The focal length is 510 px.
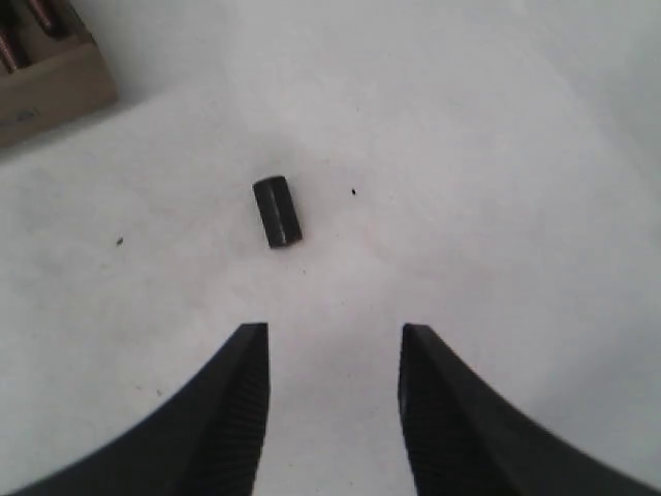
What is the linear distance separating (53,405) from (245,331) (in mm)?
226

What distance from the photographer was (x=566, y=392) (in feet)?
1.143

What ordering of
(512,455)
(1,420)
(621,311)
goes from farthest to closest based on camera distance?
1. (621,311)
2. (1,420)
3. (512,455)

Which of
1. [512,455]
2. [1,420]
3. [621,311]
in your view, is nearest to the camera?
[512,455]

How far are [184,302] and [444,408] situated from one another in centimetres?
25.7

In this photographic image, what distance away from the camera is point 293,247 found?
0.345 m

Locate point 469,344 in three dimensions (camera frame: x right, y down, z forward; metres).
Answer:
(0.093, 0.080, 0.346)

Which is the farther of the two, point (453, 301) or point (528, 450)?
point (453, 301)

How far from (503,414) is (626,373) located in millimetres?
346

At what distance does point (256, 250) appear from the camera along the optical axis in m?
0.338

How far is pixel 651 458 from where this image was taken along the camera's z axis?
1.127 feet

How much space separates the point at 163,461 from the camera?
65 millimetres

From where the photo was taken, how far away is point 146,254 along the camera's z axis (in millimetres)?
321

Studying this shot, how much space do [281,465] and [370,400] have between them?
0.065m

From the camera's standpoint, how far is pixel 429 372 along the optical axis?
9.3 centimetres

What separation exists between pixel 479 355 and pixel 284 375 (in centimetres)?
13.2

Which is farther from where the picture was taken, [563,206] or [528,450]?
[563,206]

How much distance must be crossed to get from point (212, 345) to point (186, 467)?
25.4 cm

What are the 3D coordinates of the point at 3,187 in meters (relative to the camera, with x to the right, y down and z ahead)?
(-0.202, -0.024, 0.317)

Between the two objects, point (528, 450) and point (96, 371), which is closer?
point (528, 450)

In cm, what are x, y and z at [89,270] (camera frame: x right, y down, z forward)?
(-14.6, 2.7, 31.0)

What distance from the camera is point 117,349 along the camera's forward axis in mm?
297

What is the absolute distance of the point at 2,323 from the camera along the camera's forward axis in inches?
11.32
